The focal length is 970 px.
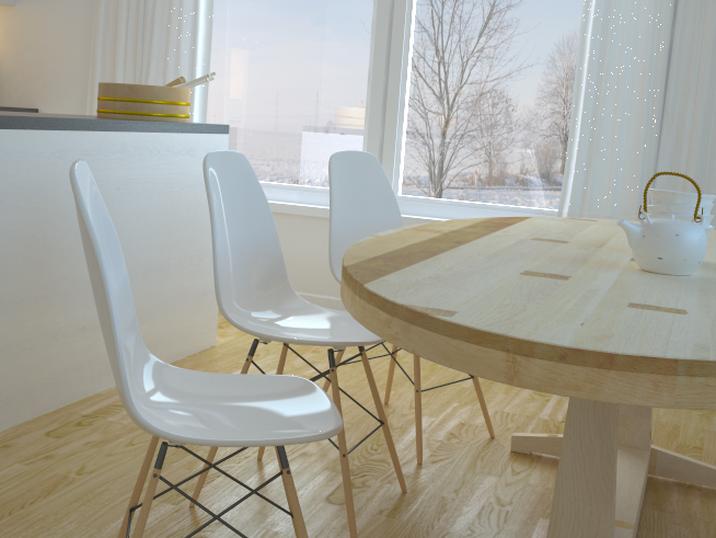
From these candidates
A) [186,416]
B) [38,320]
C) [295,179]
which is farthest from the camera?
[295,179]

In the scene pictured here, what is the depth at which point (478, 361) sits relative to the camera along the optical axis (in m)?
1.37

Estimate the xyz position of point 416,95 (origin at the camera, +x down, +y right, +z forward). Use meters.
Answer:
(-0.88, 0.30, 4.90)

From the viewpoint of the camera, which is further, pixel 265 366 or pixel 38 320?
pixel 265 366

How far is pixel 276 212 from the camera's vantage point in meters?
5.08

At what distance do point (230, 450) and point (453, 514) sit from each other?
0.71 meters

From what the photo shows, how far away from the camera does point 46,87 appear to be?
18.2 ft

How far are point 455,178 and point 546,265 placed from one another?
2.86 metres

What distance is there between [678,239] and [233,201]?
1.13 m

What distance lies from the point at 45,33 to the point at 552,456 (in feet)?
12.9

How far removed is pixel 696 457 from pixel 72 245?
2.13 m

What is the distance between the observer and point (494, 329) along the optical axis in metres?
1.37

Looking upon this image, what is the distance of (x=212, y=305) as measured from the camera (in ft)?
13.5

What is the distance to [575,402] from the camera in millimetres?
1766

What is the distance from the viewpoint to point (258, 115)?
5.20 meters

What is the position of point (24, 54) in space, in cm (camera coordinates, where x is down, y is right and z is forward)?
(-127, -198, 556)

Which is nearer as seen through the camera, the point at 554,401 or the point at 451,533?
the point at 451,533

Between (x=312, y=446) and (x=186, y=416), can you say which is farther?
(x=312, y=446)

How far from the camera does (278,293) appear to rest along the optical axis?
2713mm

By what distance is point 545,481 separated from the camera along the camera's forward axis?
9.53 ft

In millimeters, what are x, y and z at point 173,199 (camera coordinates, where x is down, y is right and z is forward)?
(-265, -709, 3675)

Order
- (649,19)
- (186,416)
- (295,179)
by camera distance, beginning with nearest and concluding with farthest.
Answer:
(186,416) < (649,19) < (295,179)

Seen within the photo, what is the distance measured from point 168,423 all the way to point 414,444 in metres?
1.55
